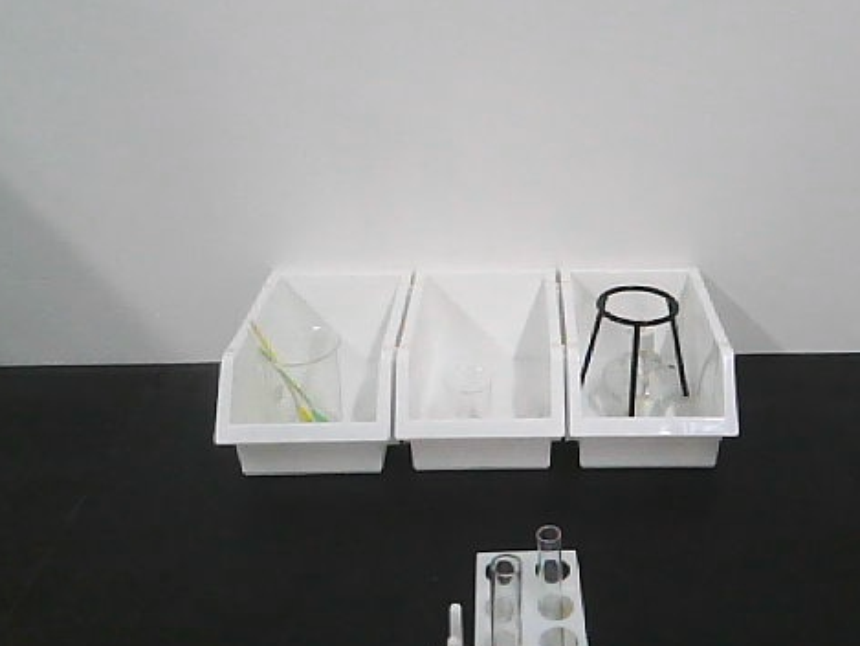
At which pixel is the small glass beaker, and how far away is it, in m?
(466, 388), 0.957 m
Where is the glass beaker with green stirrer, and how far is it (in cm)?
(308, 360), 100.4 cm
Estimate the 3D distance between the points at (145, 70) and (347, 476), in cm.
45.6
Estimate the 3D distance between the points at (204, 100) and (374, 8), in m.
0.201
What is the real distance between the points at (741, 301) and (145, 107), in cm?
67.0
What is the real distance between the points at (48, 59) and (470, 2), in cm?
42.1
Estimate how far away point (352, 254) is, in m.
0.987
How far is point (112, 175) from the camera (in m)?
0.953
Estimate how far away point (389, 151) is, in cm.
94.0
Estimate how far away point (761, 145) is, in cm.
95.0
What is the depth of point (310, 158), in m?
0.939
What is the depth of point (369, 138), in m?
0.934
